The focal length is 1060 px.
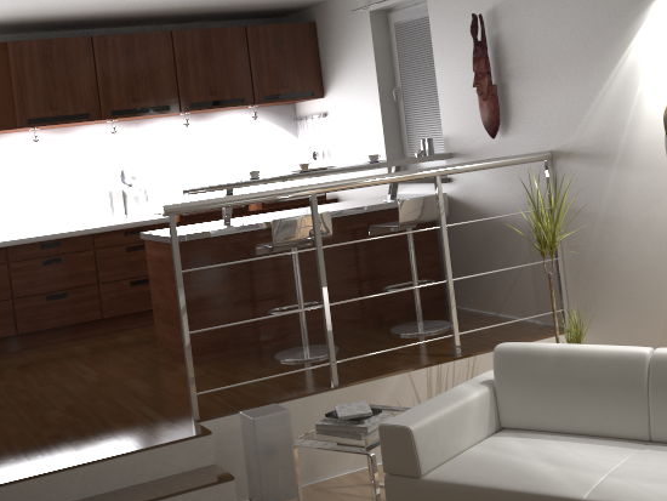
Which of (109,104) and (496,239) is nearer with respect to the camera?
(496,239)

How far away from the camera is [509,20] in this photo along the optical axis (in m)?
6.24

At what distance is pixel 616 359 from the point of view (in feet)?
14.3

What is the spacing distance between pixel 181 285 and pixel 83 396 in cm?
128

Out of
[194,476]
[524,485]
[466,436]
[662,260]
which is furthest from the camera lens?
[662,260]

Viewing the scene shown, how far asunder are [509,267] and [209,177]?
323cm

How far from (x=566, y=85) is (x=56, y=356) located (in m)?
3.92

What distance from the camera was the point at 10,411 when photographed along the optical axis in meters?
5.94

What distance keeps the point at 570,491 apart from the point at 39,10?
496cm

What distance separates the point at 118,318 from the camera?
811 cm

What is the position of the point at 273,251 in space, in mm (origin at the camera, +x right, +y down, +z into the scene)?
(-365, 1, 6541)

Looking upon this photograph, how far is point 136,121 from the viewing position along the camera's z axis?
869 centimetres

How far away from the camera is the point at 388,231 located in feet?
22.5

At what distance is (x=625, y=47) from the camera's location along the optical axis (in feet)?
17.7

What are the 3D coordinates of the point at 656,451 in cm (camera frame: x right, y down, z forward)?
(124, 76, 413)

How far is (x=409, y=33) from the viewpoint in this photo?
299 inches

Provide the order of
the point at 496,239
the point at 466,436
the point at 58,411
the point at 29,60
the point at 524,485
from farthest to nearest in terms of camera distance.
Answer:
the point at 29,60, the point at 496,239, the point at 58,411, the point at 466,436, the point at 524,485

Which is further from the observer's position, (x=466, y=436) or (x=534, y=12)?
(x=534, y=12)

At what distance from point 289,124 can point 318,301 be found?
3.03m

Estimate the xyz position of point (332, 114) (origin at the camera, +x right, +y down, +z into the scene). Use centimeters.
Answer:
(0, -111, 862)

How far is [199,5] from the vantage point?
7783mm

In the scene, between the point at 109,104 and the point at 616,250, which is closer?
the point at 616,250

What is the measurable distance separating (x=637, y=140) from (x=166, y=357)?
3.26m
